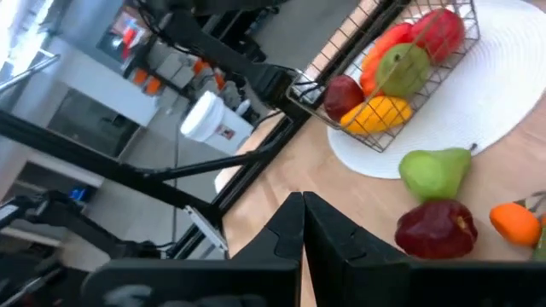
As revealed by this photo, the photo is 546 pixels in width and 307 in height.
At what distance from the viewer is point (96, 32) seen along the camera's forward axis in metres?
4.564

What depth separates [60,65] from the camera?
462.3 cm

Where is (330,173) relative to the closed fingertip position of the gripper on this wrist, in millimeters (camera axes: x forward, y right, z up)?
(429, 99, -17)

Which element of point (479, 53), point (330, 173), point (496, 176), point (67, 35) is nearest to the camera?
point (496, 176)

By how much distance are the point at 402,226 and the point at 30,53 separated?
5.535 meters

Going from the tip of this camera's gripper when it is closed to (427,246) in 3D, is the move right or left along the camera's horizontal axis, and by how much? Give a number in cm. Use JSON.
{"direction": "right", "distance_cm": 15.9}

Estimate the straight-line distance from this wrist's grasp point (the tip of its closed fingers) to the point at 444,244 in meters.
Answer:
0.259

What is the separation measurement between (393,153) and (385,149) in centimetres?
1.8

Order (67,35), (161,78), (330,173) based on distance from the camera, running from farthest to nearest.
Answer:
(67,35) > (161,78) > (330,173)

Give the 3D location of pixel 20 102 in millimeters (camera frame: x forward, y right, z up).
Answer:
(4553, -4215, 873)

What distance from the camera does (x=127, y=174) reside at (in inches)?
24.18

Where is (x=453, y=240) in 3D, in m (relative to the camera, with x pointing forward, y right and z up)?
(0.286, 0.187, -0.090)

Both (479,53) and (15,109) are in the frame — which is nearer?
(479,53)

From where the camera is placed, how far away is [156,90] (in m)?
2.401

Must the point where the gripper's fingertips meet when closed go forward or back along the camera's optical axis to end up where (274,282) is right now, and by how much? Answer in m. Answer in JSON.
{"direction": "back", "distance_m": 0.074}

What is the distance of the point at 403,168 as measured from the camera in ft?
1.188

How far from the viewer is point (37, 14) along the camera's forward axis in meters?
3.926

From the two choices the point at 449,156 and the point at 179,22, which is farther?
the point at 179,22

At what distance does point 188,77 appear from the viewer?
248.6cm

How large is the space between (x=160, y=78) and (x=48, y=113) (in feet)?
12.615

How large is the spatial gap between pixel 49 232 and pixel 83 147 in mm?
6162

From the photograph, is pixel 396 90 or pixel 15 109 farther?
pixel 15 109

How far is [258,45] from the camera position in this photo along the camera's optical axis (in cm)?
365.3

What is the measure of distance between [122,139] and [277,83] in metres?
5.659

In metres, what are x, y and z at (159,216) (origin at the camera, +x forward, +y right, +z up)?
(3.333, -1.393, -0.739)

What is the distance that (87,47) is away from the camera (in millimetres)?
4607

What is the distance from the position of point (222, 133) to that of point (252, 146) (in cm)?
164.8
